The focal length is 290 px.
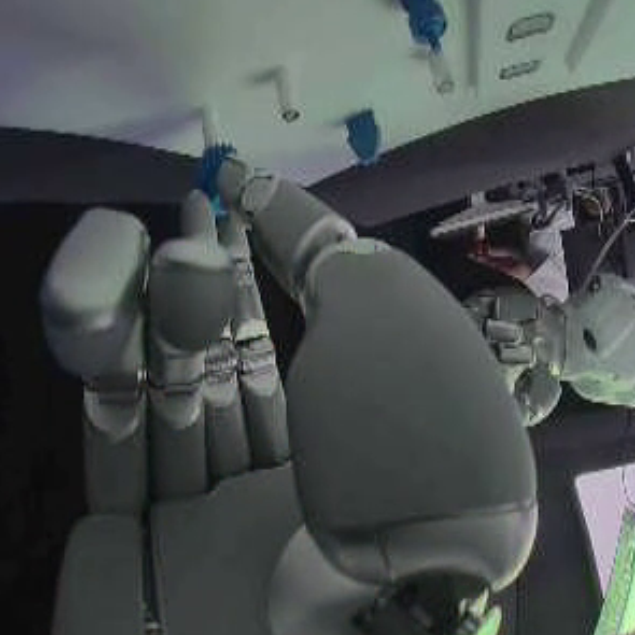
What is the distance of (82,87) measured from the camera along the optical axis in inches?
2.82

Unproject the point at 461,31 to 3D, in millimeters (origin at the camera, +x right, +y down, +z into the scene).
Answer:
(67, -101, 96)

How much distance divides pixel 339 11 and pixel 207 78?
0.057 metres

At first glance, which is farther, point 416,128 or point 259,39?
point 416,128

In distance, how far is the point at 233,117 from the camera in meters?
0.131

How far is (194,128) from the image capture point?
5.09 inches

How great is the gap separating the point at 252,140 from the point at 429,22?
11.8 centimetres

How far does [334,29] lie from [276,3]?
28 mm

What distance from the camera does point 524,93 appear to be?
0.492 feet

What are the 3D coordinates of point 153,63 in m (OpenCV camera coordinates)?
(-0.059, -0.074, 0.079)

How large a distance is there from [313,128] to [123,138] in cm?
11.1

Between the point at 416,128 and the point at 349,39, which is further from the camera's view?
the point at 416,128

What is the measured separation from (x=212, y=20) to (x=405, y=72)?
3.94 inches

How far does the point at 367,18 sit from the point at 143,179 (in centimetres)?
17.4

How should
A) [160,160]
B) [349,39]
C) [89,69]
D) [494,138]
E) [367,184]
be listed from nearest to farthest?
[89,69], [349,39], [160,160], [494,138], [367,184]

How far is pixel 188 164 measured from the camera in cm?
17.9

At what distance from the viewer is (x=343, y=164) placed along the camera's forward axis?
0.241 m

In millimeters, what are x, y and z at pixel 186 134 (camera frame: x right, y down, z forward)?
(-70, -79, 132)

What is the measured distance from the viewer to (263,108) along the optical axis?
0.132m

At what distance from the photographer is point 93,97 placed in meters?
0.079

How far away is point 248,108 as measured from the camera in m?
0.128

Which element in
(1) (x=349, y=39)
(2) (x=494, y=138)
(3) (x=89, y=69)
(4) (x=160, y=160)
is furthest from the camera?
(2) (x=494, y=138)

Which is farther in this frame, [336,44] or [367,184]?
[367,184]
